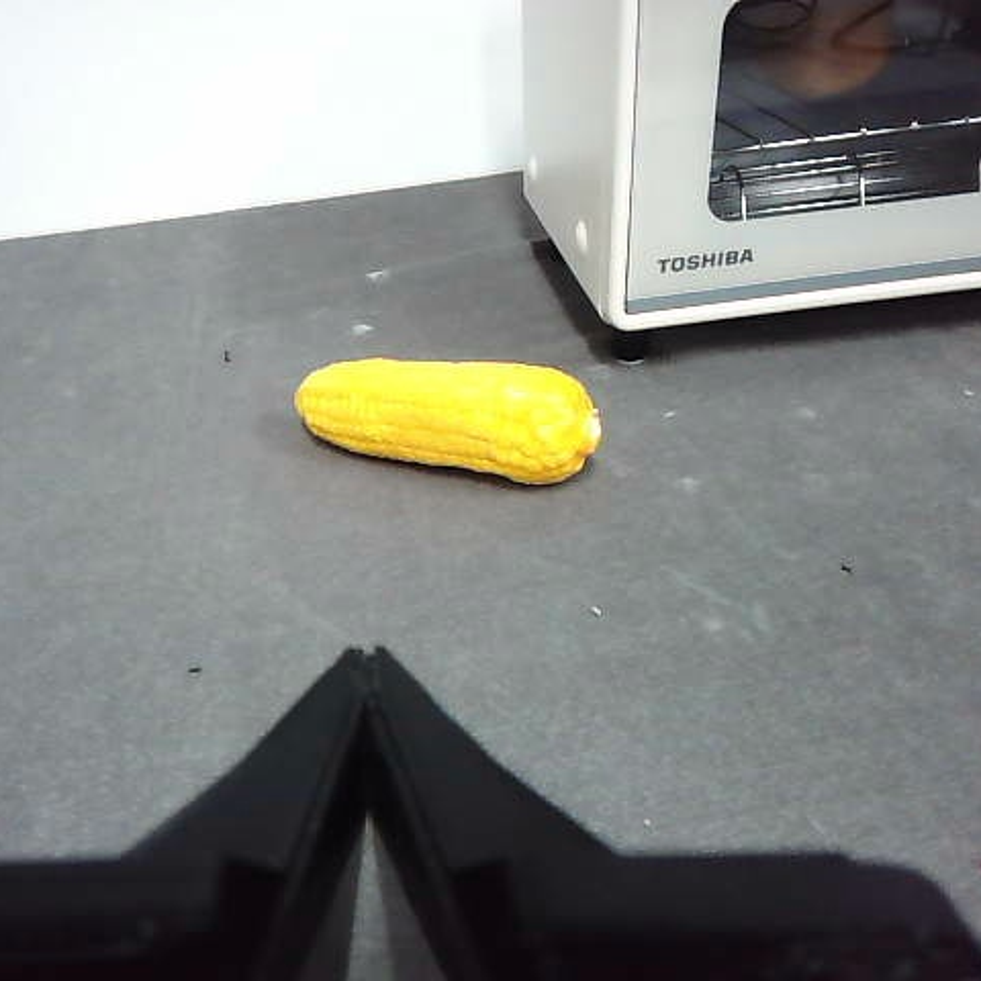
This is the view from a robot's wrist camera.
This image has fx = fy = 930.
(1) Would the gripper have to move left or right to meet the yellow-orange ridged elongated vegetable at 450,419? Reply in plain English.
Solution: The side of the gripper that the yellow-orange ridged elongated vegetable at 450,419 is on is the right.
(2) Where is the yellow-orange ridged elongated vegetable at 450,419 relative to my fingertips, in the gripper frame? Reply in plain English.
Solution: In the tool frame, the offset from the fingertips to the yellow-orange ridged elongated vegetable at 450,419 is 3.3 centimetres right, 3.0 centimetres down and 24.8 centimetres forward.
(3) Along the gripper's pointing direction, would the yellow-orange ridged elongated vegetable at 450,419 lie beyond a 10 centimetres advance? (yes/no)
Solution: yes
